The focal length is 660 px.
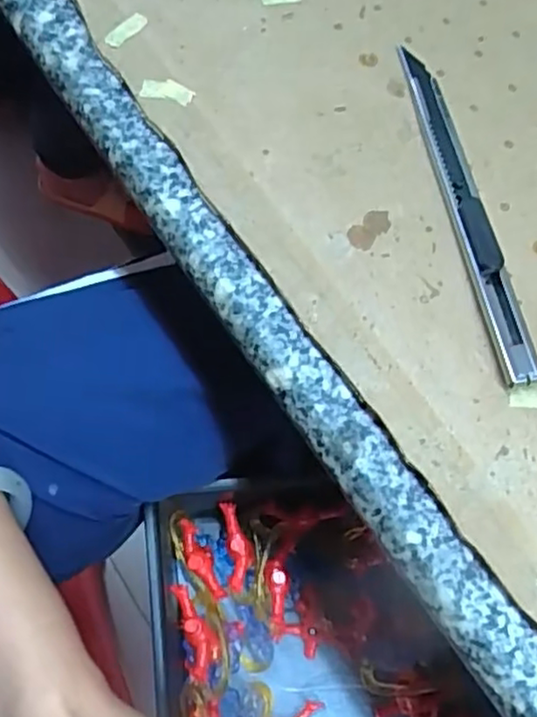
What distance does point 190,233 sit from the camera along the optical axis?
23.6 cm

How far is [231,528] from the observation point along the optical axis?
1.311ft

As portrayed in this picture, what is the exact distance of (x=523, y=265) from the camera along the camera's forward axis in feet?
0.743

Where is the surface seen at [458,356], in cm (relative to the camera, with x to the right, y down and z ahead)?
(6.1, -0.1, 21.4)

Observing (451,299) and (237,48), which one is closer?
(451,299)

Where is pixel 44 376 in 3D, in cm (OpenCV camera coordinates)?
(-11.0, 0.9, 32.6)

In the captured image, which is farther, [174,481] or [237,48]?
[174,481]

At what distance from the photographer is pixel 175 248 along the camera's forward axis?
239 mm

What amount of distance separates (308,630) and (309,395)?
0.242 metres

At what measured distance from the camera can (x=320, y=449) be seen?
0.215 metres

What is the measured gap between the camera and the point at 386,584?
0.403 meters

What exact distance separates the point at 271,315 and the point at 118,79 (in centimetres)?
11.7

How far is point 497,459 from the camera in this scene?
20.3 centimetres

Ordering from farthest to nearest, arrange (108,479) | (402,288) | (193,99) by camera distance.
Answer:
(108,479) → (193,99) → (402,288)

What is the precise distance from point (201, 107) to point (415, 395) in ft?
0.441

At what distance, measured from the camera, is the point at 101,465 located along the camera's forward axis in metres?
0.313

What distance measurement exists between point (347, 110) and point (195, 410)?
0.149 metres

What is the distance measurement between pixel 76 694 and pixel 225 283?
0.139 meters

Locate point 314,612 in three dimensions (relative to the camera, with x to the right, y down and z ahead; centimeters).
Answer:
(2.8, 15.3, 40.4)

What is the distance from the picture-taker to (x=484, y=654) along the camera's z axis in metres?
0.192

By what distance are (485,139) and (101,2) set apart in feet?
0.548

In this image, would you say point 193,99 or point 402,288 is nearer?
point 402,288

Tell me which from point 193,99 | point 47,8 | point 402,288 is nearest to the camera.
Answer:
point 402,288
